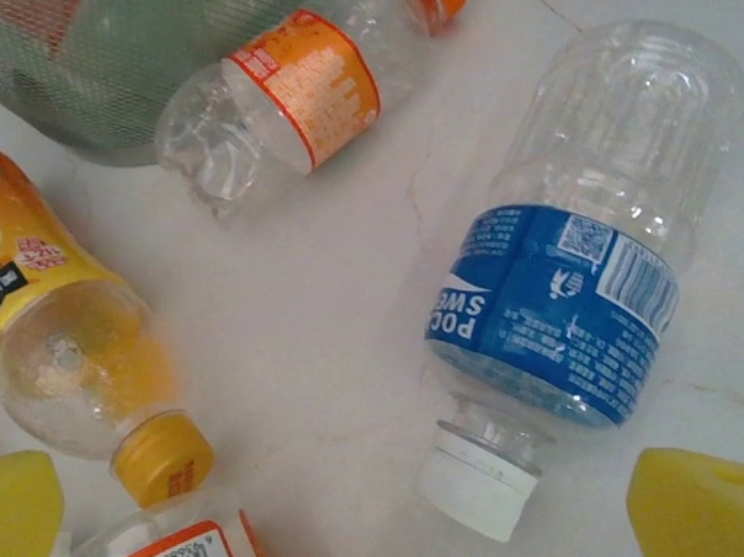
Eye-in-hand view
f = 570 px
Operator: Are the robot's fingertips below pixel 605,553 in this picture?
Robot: No.
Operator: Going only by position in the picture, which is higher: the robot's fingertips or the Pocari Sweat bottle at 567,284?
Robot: The Pocari Sweat bottle at 567,284.
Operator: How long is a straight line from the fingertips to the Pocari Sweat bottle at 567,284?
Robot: 8.7 cm.
